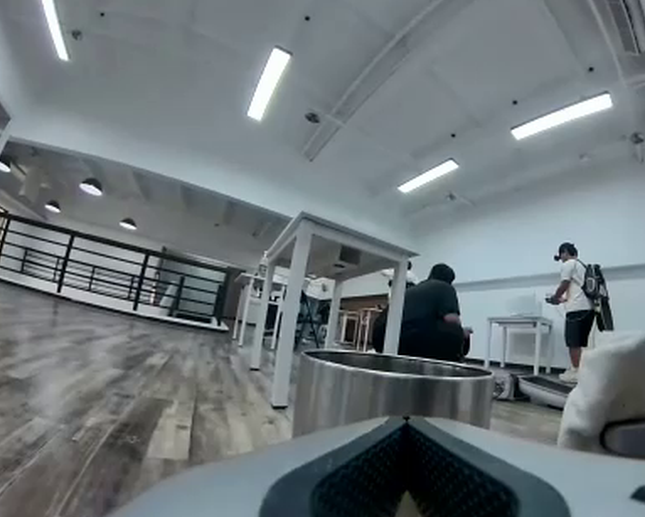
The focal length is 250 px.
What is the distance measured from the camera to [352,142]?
4.33 metres

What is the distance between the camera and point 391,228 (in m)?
5.57

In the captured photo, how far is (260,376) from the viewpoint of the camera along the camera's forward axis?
1.39m

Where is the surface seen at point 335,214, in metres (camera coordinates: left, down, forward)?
(-0.247, -0.856, 5.071)

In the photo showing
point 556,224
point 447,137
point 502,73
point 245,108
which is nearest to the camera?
point 502,73

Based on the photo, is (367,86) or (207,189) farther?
(207,189)

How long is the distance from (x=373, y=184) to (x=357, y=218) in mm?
788

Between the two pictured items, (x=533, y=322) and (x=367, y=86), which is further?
(x=367, y=86)

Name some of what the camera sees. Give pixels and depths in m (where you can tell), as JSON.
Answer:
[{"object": "bin", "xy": [391, 389], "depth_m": 0.178}, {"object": "cloth", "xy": [612, 389]}]

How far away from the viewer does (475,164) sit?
12.174 feet

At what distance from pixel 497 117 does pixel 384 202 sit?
9.972 feet

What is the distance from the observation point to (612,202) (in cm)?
203.8

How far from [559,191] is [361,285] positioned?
498.3 centimetres

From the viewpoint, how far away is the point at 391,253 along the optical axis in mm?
1179

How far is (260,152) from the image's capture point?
15.299ft

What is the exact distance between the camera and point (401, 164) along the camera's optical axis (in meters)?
4.48

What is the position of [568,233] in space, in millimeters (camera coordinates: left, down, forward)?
(-3425, -518, 2569)

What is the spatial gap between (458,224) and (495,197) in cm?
91.7
